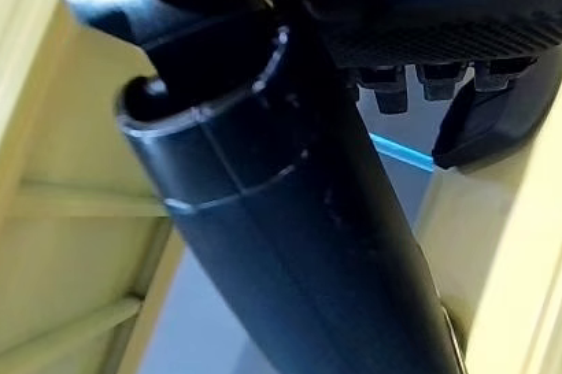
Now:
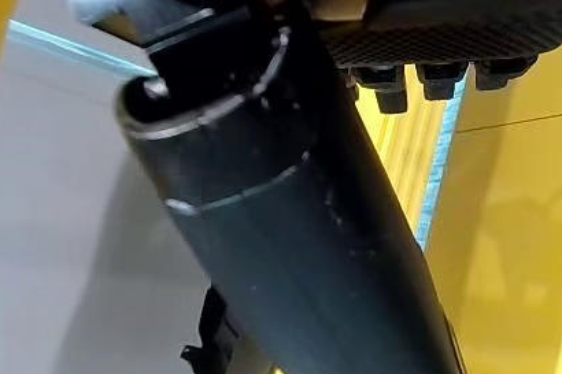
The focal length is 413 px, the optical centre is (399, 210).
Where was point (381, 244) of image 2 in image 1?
on the gripper
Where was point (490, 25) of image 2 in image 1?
on the gripper
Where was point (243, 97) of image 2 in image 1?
on the gripper
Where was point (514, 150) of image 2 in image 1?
out of view
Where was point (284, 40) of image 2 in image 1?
on the gripper
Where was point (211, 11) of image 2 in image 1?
on the gripper
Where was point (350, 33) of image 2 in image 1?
on the gripper
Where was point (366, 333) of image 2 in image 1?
on the gripper
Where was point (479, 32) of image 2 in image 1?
on the gripper
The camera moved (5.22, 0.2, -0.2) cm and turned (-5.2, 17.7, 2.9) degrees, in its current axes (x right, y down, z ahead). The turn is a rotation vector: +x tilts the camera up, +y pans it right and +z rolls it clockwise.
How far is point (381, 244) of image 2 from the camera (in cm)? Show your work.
Match in image 1: it moves with the camera, so can't triangulate
Estimated depth ≈ 6.7 cm
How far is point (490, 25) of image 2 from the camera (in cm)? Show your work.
Match in image 1: it moves with the camera, so can't triangulate
Estimated depth ≈ 6.1 cm
